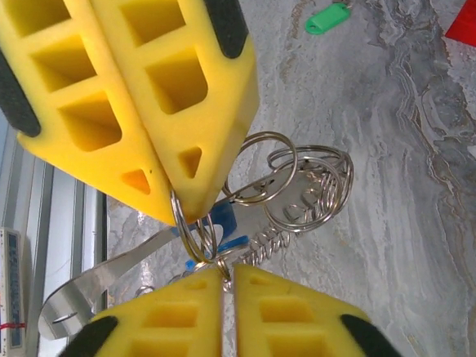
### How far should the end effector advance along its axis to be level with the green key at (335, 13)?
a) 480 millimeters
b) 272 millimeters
b) 272 millimeters

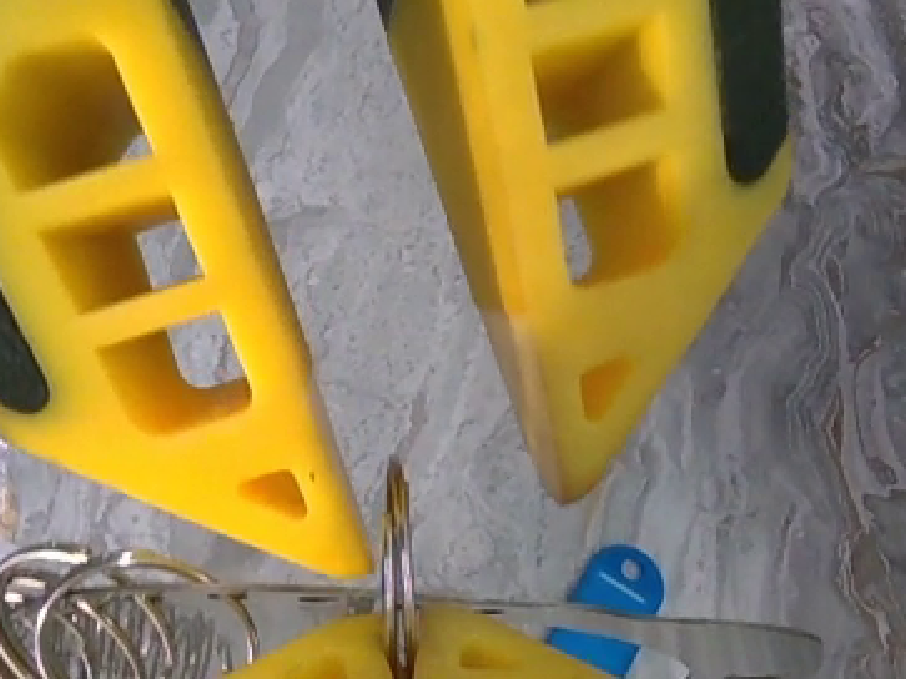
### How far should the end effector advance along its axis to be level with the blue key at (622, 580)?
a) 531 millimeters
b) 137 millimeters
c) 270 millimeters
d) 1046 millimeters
b) 137 millimeters

